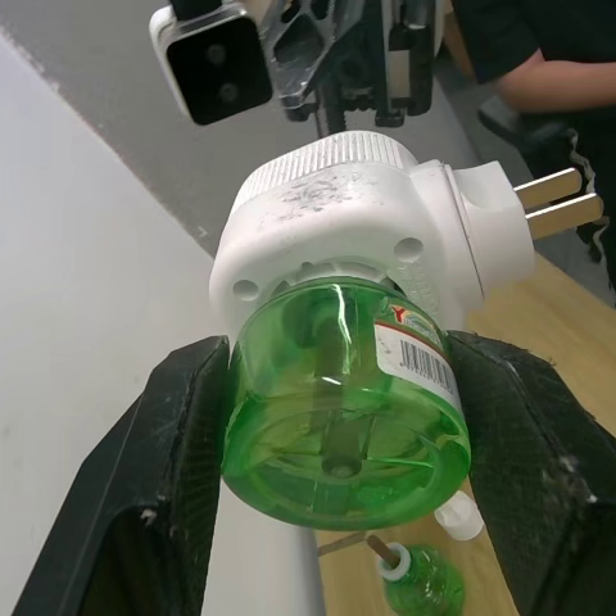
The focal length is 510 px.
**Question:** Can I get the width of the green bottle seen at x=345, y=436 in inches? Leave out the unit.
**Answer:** 1.5

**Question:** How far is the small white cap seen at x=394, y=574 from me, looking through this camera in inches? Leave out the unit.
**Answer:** 11.0

